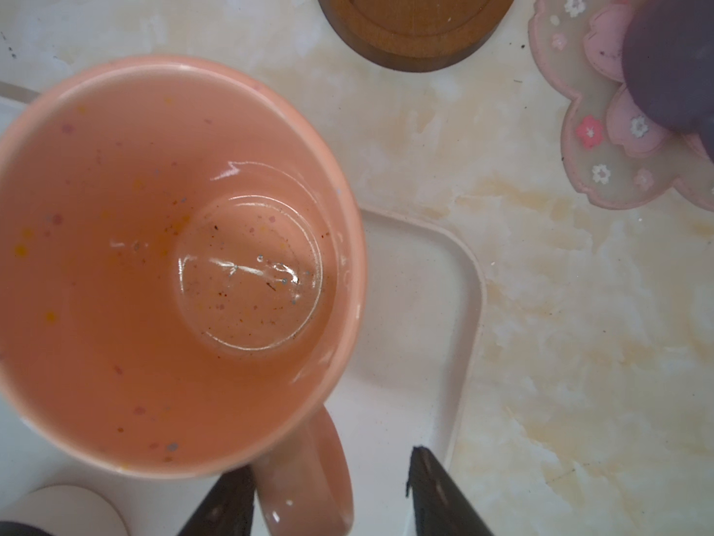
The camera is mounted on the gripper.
Q: Are the gripper and the dark brown coaster at pixel [410, 35] aligned to within 5 centimetres? (yes/no)
A: no
Q: Is the fingertip distance to the pink flower coaster at pixel [624, 157] shorter than 38 centimetres? (yes/no)
A: yes
Q: how far forward must the claw go to be level with the dark brown coaster at pixel [410, 35]
Use cm.
A: Estimated 13.9 centimetres.
